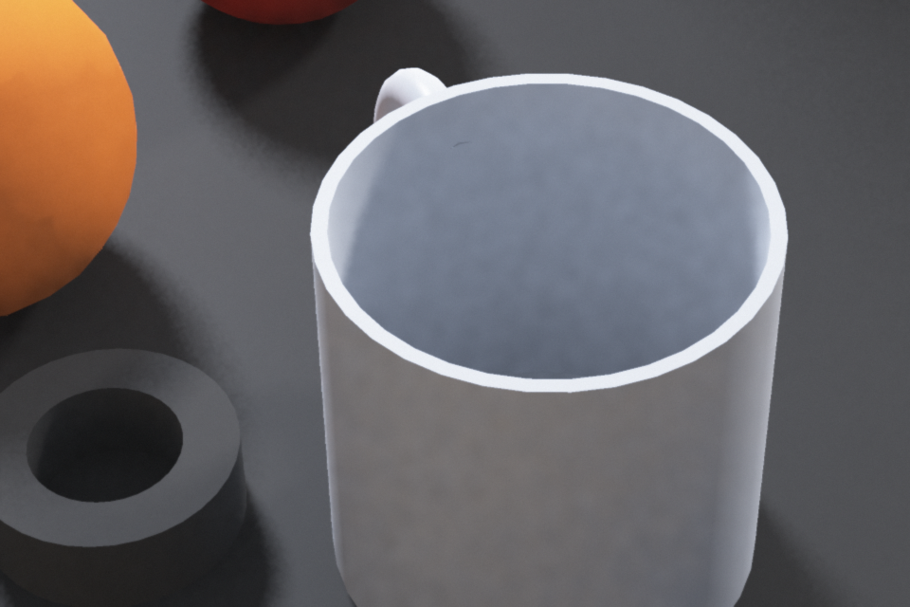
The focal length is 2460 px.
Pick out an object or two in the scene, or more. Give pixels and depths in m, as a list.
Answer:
- mug (545, 286): 0.518 m

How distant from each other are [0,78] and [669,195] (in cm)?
14.0

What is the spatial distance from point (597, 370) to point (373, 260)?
69 millimetres

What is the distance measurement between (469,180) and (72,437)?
0.102 meters

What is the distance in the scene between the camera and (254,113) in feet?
1.995

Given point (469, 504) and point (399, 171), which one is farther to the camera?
point (399, 171)

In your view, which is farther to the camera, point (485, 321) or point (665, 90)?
point (665, 90)

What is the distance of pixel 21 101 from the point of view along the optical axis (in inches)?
20.03

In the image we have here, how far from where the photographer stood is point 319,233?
0.450m

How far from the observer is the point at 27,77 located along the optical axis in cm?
51.1

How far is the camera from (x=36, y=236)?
517mm

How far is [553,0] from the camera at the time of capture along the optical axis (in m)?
0.640

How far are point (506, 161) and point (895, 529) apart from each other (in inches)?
4.37

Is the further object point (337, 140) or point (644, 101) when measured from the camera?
point (337, 140)

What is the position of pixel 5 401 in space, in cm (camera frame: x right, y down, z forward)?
(-9.4, 2.0, 51.1)

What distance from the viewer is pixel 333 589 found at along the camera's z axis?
498 millimetres

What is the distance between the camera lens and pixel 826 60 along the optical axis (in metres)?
0.620

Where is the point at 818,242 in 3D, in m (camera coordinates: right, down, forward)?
(0.084, -0.014, 0.571)
